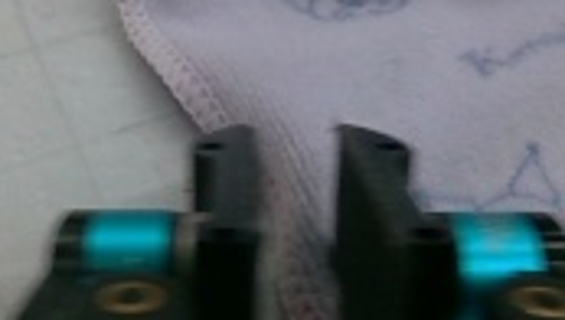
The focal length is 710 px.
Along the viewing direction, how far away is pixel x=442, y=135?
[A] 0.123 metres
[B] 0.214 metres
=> [A]
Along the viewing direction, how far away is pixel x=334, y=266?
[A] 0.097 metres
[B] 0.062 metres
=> [A]
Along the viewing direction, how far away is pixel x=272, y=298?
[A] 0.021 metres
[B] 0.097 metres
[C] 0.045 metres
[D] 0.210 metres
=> [B]
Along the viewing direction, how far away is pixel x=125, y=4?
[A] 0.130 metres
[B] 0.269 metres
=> [A]
